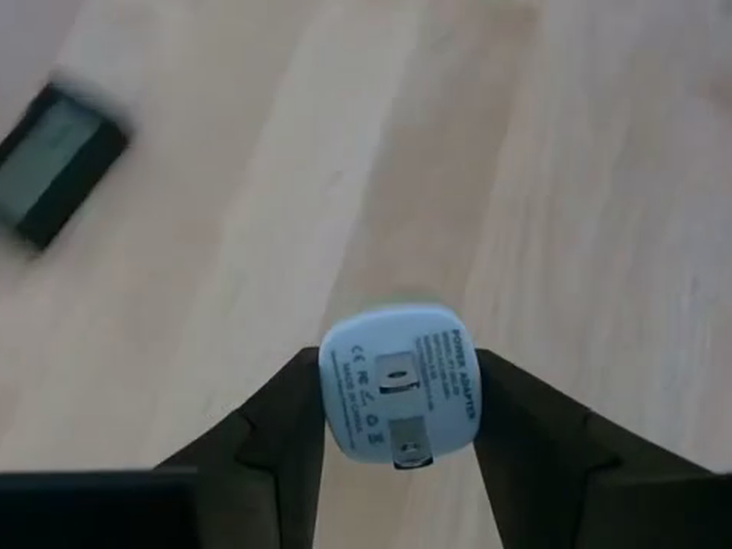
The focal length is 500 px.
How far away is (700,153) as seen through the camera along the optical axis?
0.660ft

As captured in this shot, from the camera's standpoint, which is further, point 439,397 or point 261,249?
point 261,249

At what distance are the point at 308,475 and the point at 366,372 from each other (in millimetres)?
19

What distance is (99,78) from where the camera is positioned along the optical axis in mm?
197

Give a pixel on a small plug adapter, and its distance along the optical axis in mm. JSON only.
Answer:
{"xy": [398, 398], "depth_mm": 85}

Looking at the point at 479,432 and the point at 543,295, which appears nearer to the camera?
the point at 479,432

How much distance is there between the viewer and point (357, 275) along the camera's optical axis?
0.18 meters

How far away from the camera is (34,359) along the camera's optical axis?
16.9 cm

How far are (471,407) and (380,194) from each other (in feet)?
0.39

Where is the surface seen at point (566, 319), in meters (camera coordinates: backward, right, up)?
(-0.182, 0.073, -0.016)

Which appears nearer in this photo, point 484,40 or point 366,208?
point 366,208

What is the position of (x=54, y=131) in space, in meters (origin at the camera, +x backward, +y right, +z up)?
(-0.178, -0.115, 0.053)

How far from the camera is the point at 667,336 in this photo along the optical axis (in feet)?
0.60

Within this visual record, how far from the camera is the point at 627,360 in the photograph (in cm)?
18.0

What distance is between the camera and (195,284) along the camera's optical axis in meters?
0.18

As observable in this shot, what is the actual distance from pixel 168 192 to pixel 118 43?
2.84 inches

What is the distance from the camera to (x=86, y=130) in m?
0.18

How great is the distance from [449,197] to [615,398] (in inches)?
3.68
